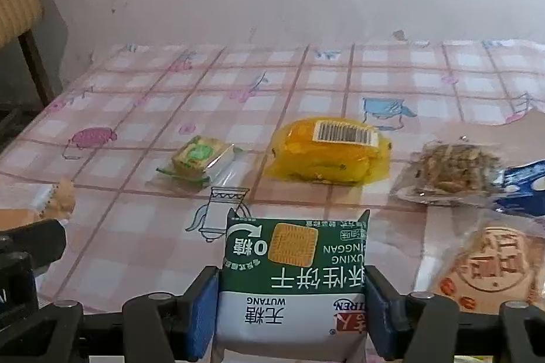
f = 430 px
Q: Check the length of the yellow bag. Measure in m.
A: around 0.094 m
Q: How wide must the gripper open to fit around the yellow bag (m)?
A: around 0.051 m
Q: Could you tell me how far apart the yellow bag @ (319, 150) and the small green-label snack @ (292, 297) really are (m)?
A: around 0.214 m
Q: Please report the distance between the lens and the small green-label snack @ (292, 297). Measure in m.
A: around 0.114 m
